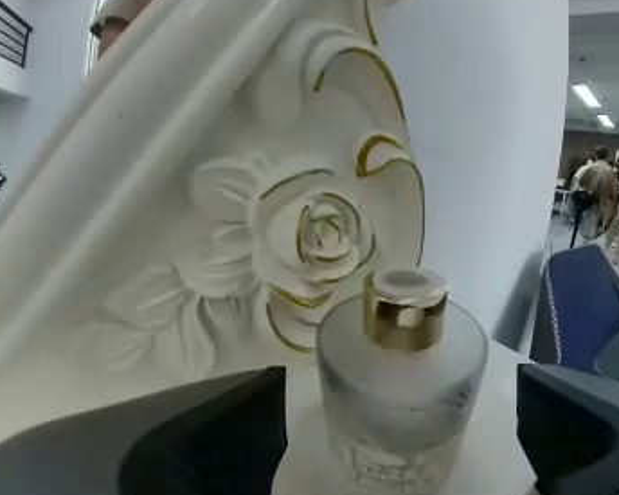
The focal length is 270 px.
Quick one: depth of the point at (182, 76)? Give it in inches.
3.7
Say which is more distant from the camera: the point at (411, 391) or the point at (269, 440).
point at (269, 440)
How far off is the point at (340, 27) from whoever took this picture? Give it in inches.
4.5
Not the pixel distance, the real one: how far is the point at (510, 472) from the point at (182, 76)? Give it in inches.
9.3
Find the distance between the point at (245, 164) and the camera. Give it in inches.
4.9
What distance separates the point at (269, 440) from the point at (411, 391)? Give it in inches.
2.4
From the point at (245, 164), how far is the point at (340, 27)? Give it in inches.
3.2
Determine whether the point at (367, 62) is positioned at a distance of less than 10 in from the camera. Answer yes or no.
Yes
